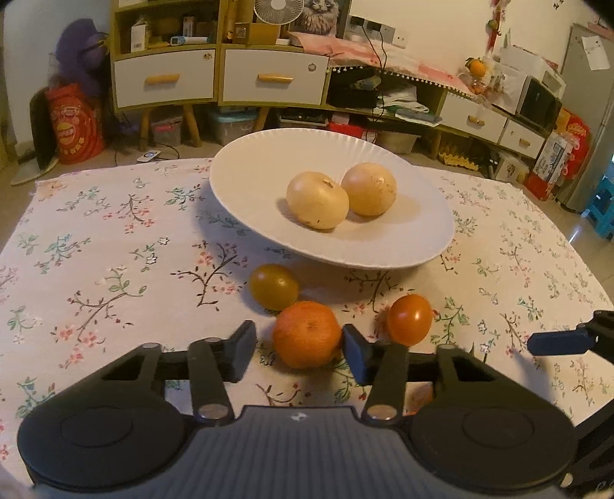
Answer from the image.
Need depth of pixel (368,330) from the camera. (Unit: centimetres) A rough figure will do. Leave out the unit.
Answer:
18
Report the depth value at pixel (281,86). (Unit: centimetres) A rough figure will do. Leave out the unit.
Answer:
87
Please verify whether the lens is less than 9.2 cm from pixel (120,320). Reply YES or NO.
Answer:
NO
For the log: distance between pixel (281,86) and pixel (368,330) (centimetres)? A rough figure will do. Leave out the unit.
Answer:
96
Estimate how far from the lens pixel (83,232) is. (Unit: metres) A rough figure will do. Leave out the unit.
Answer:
0.19
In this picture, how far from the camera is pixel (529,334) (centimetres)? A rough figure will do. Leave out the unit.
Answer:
18
